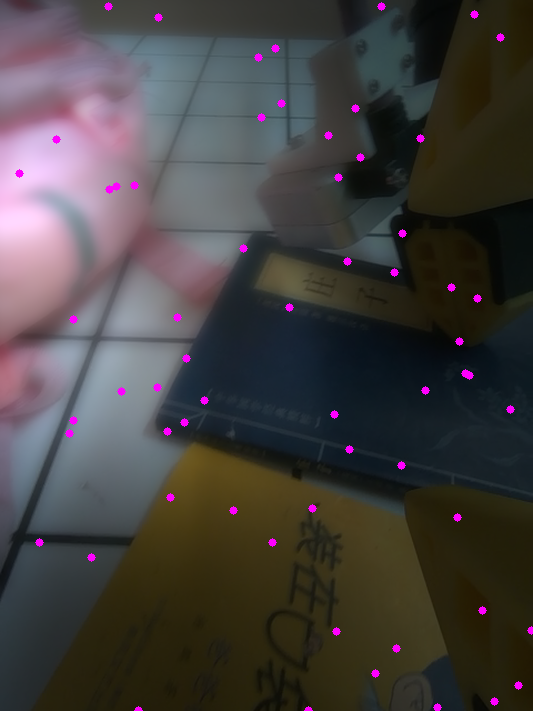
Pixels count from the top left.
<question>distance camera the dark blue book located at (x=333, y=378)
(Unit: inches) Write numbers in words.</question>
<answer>eight inches</answer>
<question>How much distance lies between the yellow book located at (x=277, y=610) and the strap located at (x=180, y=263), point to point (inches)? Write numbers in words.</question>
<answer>eight inches</answer>
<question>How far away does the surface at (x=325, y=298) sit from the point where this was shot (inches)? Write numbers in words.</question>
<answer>nine inches</answer>
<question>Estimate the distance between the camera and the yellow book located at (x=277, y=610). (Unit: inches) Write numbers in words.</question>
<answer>five inches</answer>
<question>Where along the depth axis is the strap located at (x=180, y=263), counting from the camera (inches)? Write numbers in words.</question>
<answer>ten inches</answer>
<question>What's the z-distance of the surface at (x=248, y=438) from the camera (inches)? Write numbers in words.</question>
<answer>seven inches</answer>
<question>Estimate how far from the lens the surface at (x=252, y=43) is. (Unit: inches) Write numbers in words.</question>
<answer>twenty-three inches</answer>
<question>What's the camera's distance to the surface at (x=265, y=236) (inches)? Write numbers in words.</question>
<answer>eleven inches</answer>
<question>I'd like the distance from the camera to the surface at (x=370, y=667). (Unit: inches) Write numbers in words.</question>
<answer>five inches</answer>
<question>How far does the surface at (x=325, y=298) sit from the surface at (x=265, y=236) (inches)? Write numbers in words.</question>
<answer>three inches</answer>
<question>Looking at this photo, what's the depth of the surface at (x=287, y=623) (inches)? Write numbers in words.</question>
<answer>five inches</answer>
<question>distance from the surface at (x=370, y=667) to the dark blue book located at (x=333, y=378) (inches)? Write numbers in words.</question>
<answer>four inches</answer>
